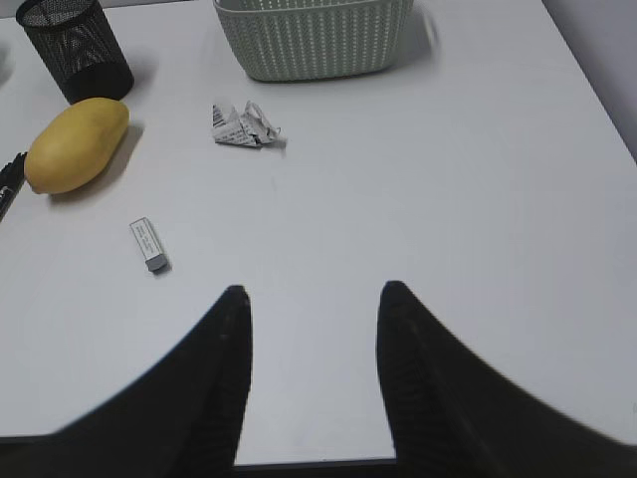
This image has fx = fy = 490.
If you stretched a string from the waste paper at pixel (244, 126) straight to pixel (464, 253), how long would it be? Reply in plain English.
About 23.9 cm, straight-line.
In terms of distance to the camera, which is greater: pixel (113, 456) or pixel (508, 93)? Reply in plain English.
I'd go with pixel (508, 93).
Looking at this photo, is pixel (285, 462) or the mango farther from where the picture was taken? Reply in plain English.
The mango is the farther one.
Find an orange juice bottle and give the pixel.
I don't see the orange juice bottle anywhere in the frame.
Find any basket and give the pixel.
(314, 39)
